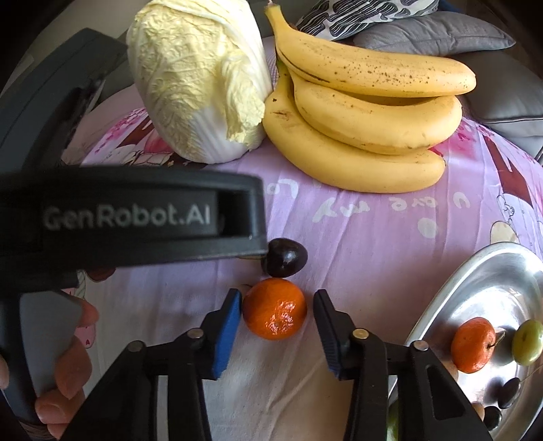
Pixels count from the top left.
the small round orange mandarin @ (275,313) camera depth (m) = 0.11
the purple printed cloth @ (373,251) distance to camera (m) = 0.13
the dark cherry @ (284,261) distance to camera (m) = 0.12
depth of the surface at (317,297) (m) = 0.11
